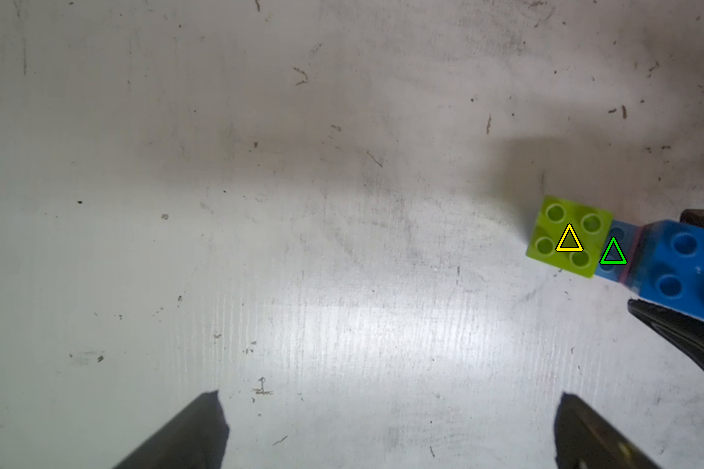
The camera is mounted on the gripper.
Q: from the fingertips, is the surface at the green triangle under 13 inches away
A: yes
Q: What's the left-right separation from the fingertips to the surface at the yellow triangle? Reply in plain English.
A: The left/right displacement of the surface at the yellow triangle relative to the tool tip is 3.8 inches to the right.
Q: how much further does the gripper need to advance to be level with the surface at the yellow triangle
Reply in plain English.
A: Only counting the approach direction, the surface at the yellow triangle is forward of the fingertip plane by 3.7 inches.
